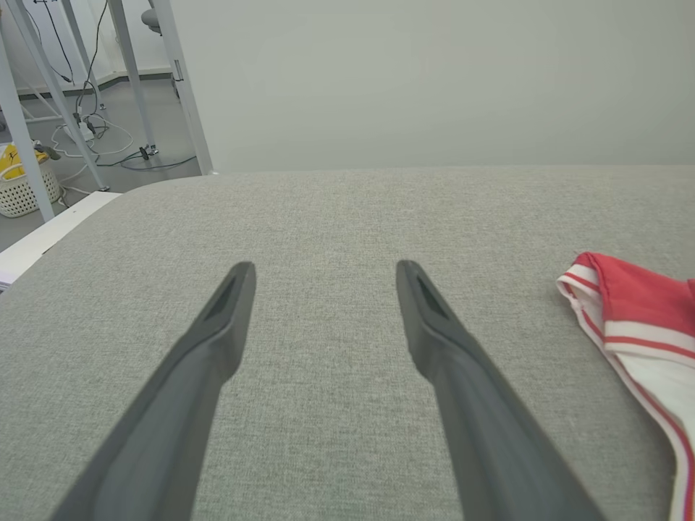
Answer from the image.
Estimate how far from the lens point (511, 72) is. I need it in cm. About 55.9 cm from the camera.
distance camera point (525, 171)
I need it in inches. It's roughly 16.1 in from the lens.
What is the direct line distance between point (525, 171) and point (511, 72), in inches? Close to 9.9 in.
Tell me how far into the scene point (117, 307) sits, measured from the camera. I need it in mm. About 255 mm from the camera.
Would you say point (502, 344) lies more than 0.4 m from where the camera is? Nope.
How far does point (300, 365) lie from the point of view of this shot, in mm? 211 mm, roughly.
